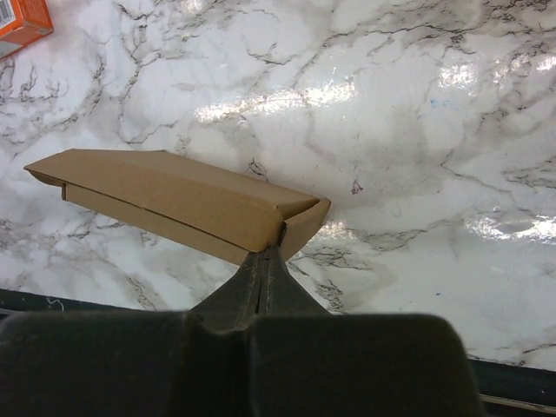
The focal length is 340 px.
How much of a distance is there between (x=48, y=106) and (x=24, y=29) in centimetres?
5.9

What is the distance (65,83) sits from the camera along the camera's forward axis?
281 millimetres

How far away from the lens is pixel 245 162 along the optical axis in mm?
237

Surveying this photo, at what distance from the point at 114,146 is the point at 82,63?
0.07 meters

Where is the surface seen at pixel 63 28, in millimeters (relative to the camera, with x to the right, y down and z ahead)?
(-173, -145, 269)

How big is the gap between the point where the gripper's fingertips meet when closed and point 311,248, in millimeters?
88

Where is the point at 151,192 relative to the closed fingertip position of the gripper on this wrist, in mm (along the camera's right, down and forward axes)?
(-54, -28, 11)

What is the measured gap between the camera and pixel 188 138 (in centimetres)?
24.9

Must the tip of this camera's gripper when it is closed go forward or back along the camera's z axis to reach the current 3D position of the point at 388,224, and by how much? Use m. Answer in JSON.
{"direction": "forward", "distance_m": 0.062}

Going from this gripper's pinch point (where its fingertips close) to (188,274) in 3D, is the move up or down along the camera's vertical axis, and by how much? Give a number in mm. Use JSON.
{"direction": "down", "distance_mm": 32}

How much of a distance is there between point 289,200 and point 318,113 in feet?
0.23

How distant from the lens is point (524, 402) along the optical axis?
0.669 ft

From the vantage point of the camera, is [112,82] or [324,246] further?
[112,82]

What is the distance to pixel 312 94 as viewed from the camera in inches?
8.30

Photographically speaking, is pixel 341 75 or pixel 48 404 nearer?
pixel 48 404

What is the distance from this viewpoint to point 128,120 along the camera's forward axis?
26.5cm

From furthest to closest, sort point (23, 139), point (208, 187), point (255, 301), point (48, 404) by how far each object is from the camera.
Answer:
point (23, 139)
point (208, 187)
point (255, 301)
point (48, 404)

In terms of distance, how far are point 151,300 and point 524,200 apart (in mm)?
283

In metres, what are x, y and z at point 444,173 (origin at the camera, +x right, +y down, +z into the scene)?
(0.093, -0.021, 0.193)

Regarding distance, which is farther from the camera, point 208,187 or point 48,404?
point 208,187

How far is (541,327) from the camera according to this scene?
0.629 feet

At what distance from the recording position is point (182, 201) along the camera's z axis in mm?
154

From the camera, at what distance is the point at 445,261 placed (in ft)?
0.67

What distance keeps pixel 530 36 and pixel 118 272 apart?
0.33 meters

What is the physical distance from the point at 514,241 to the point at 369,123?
105mm

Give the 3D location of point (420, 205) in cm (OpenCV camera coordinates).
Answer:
(8.3, -0.3, 20.1)

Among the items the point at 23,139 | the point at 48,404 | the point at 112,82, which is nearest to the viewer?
the point at 48,404
